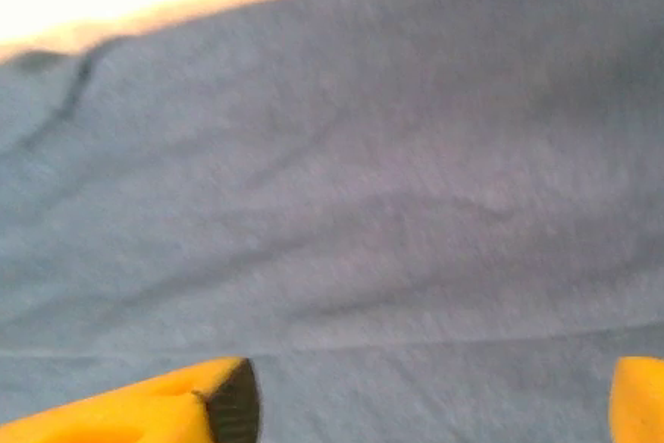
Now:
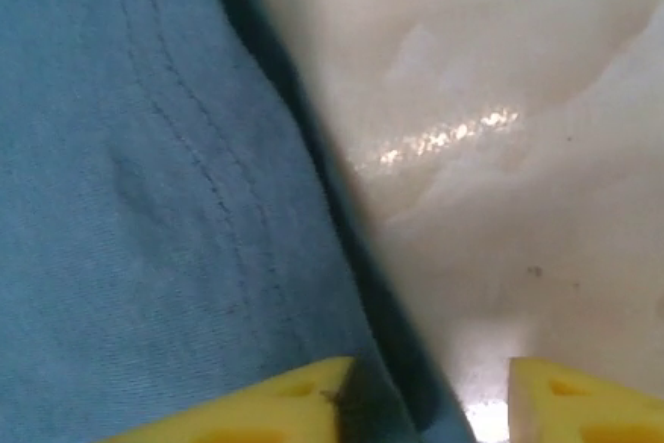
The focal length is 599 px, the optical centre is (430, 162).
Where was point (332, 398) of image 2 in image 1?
on the gripper
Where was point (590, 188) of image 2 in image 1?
out of view
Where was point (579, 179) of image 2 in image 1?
out of view
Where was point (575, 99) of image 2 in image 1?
out of view
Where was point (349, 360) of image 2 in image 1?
on the gripper
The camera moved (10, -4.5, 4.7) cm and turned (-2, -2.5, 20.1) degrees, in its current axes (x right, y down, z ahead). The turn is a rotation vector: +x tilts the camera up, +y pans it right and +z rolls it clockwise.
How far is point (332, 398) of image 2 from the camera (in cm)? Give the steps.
Match in image 1: it moves with the camera, so can't triangulate
Estimated depth ≈ 7.6 cm
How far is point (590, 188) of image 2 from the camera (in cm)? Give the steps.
Match in image 1: out of view, so can't triangulate
Estimated depth ≈ 9.2 cm
